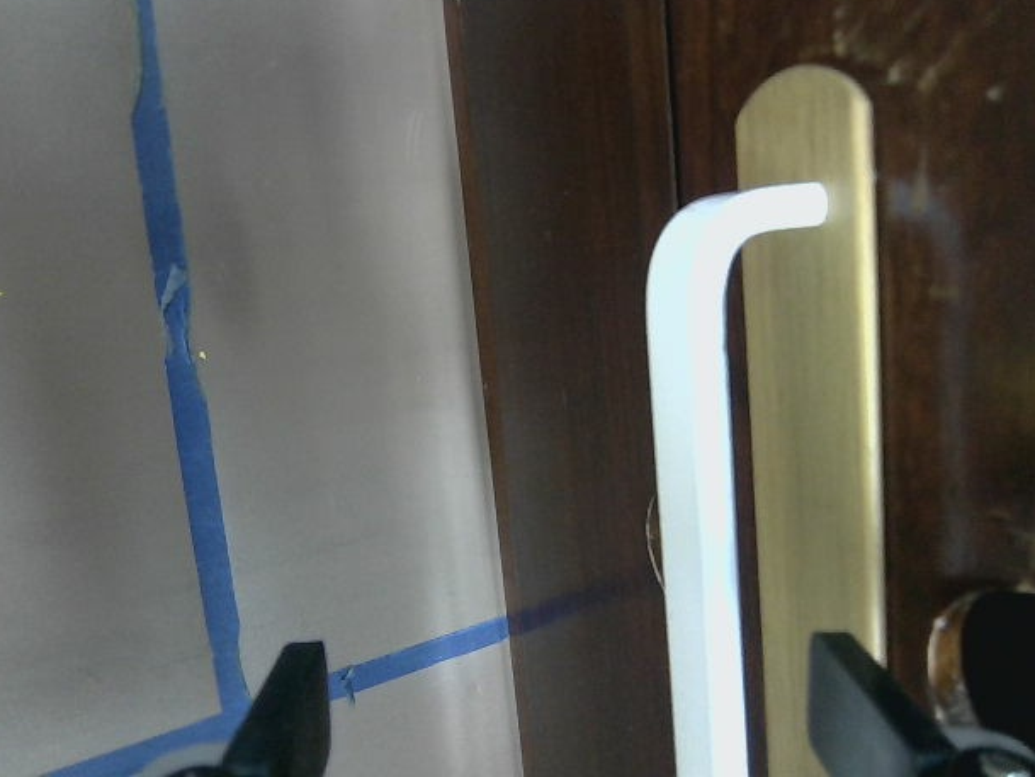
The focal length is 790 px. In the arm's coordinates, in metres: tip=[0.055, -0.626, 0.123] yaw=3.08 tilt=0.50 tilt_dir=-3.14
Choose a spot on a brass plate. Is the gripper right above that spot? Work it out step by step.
Brass plate: pixel (809, 386)
Going straight down, the gripper lands at: (362, 515)
Offset right in the image ≈ 0.037 m
Offset up in the image ≈ 0.054 m
Image right, in the arm's axes = (cos(yaw), sin(yaw)) = (cos(3.08), sin(3.08)) = (-0.998, 0.062)
Image up, in the arm's axes = (-sin(yaw), cos(yaw)) = (-0.062, -0.998)
Move = offset right × image right + offset up × image up = 0.037 × (-0.998, 0.062) + 0.054 × (-0.062, -0.998) = (-0.040, -0.052) m
Goal = tip + move = (0.055, -0.626) + (-0.040, -0.052) = (0.015, -0.678) m
Length of the move = √((-0.040)² + (-0.052)²) = 0.066 m
Lined up (within 0.02 m)? 0.066 ≥ 0.02, so no
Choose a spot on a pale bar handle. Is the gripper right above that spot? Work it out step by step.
Pale bar handle: pixel (699, 504)
Going straight down, the gripper lands at: (362, 515)
Offset right in the image ≈ 0.010 m
Offset up in the image ≈ 0.036 m
Image right, in the arm's axes = (cos(yaw), sin(yaw)) = (cos(3.08), sin(3.08)) = (-0.998, 0.062)
Image up, in the arm's axes = (-sin(yaw), cos(yaw)) = (-0.062, -0.998)
Move = offset right × image right + offset up × image up = 0.010 × (-0.998, 0.062) + 0.036 × (-0.062, -0.998) = (-0.012, -0.035) m
Goal = tip + move = (0.055, -0.626) + (-0.012, -0.035) = (0.043, -0.661) m
Length of the move = √((-0.012)² + (-0.035)²) = 0.037 m
Lined up (within 0.02 m)? 0.037 ≥ 0.02, so no
